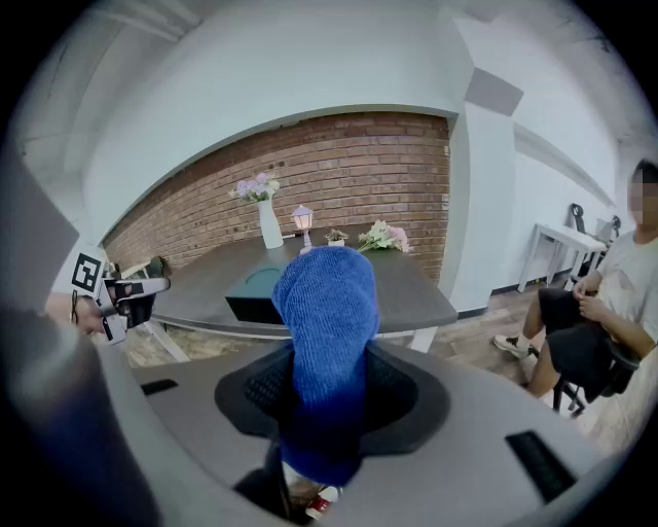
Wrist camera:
Guess how far the blue cloth at pixel [327, 308] is from the lens. Measure in mm. Answer in JSON.
Answer: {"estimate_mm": 96}
So how far is pixel [208, 352] from the blue cloth at pixel [327, 308] (mm)? Answer in JSON.
Answer: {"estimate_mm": 1625}
Which is farther out, pixel [365, 169] or pixel [208, 352]? Answer in JSON.
Answer: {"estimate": "pixel [208, 352]"}
From the camera, how far is pixel [460, 148] (mm)? Answer in JSON.
Answer: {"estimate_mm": 618}
